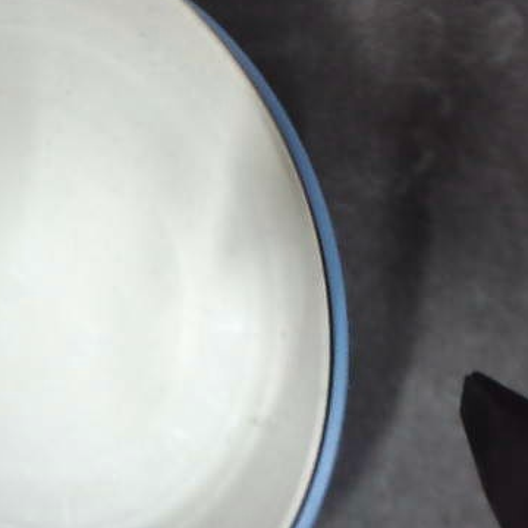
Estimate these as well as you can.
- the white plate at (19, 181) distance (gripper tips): 10.9 centimetres
